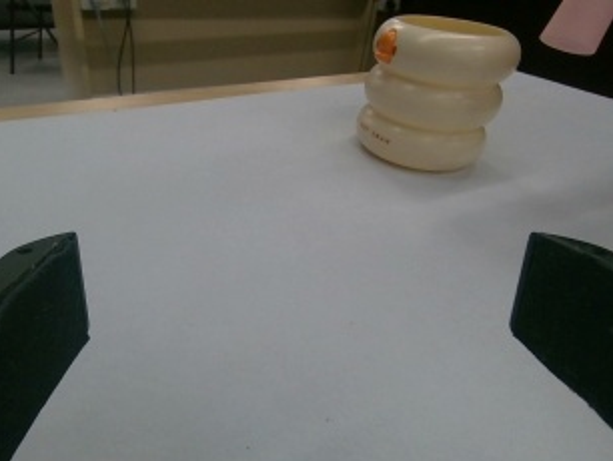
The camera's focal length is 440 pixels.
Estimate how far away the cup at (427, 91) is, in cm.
31.5
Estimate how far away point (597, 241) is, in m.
0.27
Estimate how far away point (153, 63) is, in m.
1.51
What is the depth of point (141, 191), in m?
0.28
